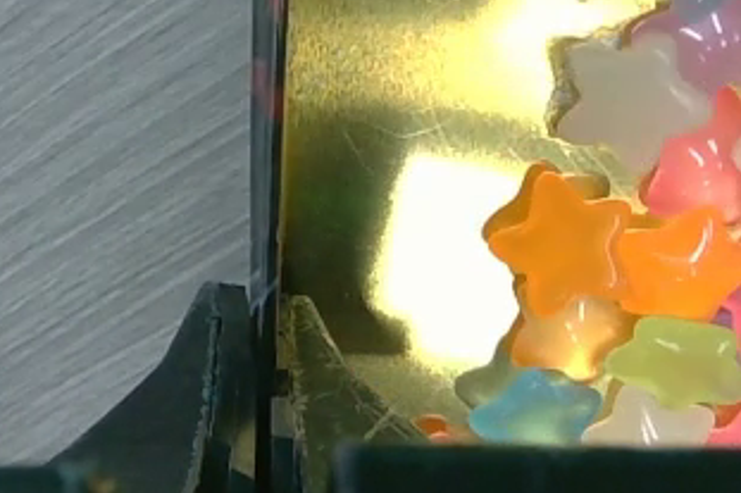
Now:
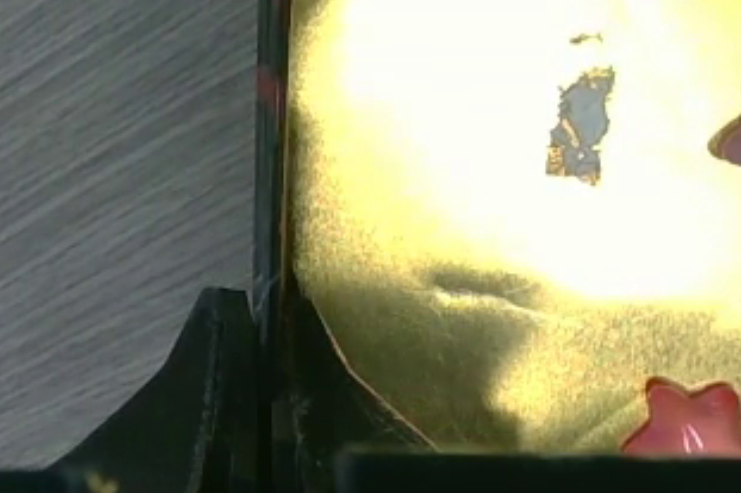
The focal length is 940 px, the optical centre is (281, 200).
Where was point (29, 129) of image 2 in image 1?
[199, 190]
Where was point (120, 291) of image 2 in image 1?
hidden
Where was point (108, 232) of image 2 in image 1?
hidden
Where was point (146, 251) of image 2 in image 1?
hidden
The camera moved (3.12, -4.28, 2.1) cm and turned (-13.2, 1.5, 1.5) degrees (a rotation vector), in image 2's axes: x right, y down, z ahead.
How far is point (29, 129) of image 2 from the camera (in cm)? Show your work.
Same point in image 1: (199, 190)
Lens distortion: small
With the camera's turn undone = (199, 190) rotated by (13.2, -1.5, -1.5) degrees = (168, -29)
Disparity in y = -29 - 129 = -158 px
Pixels from centre = -29 - 200 = -229 px
Depth = (focal length * move down - pixels from centre * move ahead) / disparity = (940 * (-4.28) - (-229) * 2.1) / (-158) = (-4023.2 - (-480.9)) / (-158) = -3542.3 / (-158) = 22.4 cm
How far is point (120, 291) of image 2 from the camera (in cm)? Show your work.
Same point in image 1: hidden, so can't triangulate
Depth ≈ 22.4 cm
